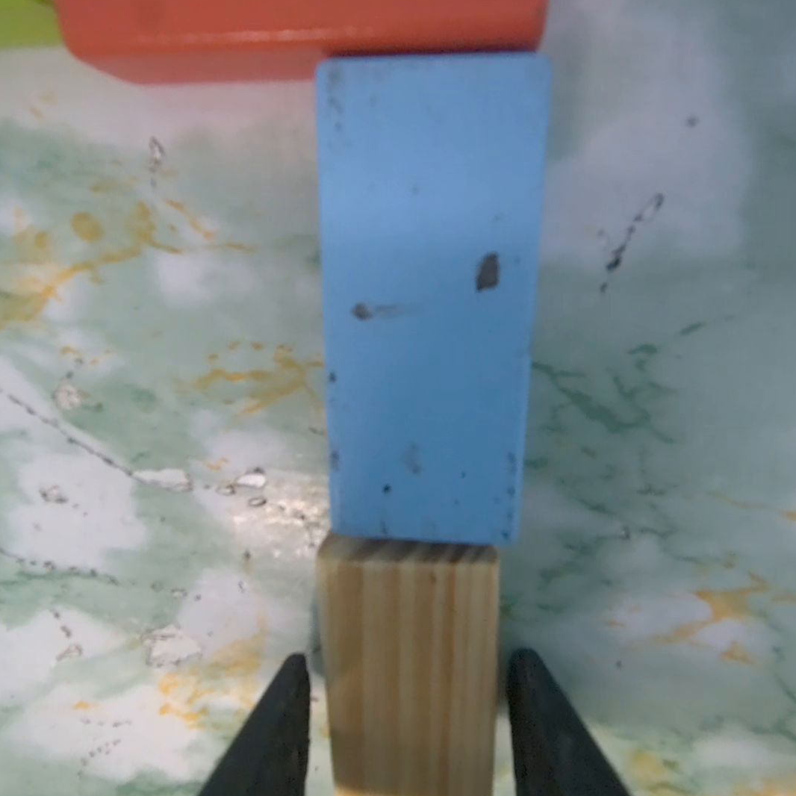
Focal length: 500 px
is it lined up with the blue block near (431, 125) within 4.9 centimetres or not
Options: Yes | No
No
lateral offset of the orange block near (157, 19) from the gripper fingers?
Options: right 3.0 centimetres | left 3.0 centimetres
left 3.0 centimetres
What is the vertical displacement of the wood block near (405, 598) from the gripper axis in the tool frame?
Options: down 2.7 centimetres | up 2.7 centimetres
up 2.7 centimetres
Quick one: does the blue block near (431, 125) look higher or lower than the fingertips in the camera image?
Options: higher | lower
higher
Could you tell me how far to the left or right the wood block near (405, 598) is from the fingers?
right 0.1 centimetres
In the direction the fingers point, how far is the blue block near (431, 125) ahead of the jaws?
0.7 centimetres
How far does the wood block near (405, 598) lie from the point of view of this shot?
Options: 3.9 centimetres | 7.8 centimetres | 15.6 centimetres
7.8 centimetres
